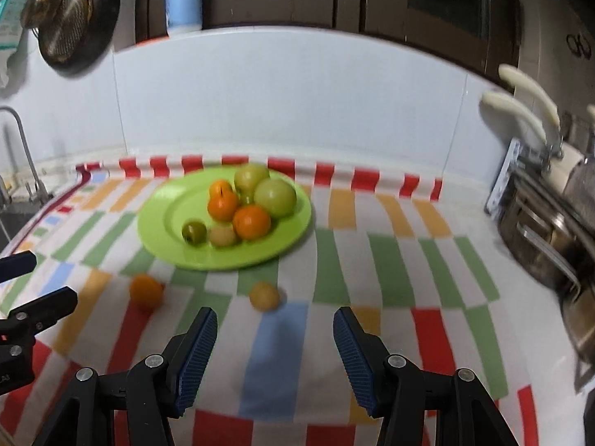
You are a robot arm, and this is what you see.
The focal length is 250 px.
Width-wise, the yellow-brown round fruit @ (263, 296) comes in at 26 mm.
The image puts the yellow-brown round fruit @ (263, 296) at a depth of 204 mm.
